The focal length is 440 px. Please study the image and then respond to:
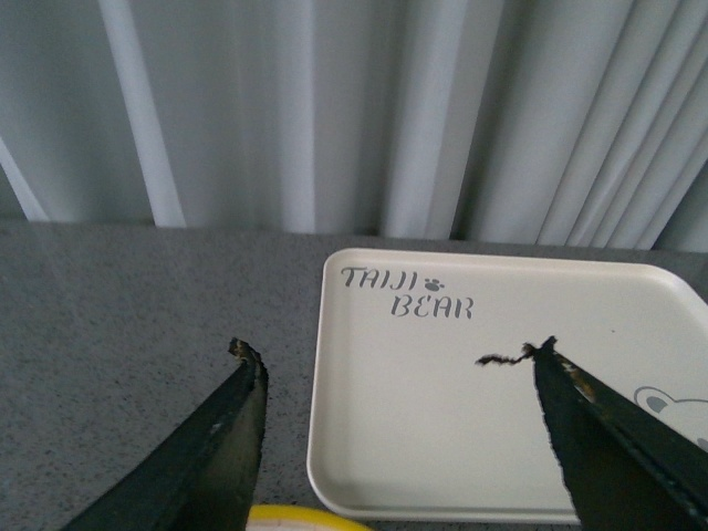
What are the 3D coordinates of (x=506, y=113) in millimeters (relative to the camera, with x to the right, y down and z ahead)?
(154, -160, 442)

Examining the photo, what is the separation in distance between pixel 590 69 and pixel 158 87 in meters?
0.40

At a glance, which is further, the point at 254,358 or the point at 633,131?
the point at 633,131

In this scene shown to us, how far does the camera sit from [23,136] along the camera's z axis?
44.9 cm

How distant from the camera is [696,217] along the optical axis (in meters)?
0.50

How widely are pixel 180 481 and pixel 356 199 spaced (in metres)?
0.44

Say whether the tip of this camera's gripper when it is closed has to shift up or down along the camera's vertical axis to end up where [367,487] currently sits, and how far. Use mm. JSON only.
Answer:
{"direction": "down", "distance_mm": 117}

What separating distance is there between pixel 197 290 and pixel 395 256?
0.712 feet

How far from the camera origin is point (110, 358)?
1.160ft

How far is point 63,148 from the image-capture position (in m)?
0.46

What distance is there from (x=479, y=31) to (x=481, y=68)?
3.0 cm

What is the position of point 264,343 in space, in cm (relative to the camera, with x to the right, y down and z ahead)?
(-7.7, 6.2, 38.4)

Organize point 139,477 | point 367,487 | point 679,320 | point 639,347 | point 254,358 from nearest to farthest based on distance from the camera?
point 139,477 → point 254,358 → point 367,487 → point 639,347 → point 679,320

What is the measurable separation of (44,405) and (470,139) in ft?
1.37

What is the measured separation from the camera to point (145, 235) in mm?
507

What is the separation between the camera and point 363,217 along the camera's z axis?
0.51 m

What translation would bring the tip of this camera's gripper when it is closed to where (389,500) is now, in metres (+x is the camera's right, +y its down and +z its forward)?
(0.014, 0.123, 0.175)

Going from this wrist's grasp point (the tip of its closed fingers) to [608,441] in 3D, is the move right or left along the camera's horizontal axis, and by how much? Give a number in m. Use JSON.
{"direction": "right", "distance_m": 0.033}

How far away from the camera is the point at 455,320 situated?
0.44 meters

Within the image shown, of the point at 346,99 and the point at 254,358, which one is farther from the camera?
the point at 346,99

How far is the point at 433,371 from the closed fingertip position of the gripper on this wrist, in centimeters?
28.8

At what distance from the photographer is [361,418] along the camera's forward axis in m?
0.33

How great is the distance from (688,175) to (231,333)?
483 millimetres

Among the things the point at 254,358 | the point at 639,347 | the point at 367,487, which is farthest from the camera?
the point at 639,347

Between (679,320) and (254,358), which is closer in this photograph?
(254,358)

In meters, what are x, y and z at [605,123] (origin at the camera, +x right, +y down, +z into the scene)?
(0.239, -0.141, 0.414)

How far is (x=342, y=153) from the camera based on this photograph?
0.45 meters
